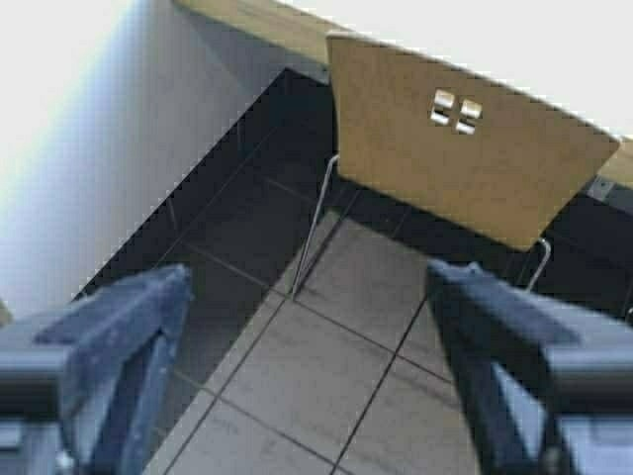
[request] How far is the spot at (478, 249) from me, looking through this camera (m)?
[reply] 1.6
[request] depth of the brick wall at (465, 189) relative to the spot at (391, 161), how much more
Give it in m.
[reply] No brick wall in this image.
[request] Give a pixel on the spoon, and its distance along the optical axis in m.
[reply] No spoon in view.
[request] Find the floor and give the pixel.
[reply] (336, 376)
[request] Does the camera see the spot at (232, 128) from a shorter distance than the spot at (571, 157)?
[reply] No.
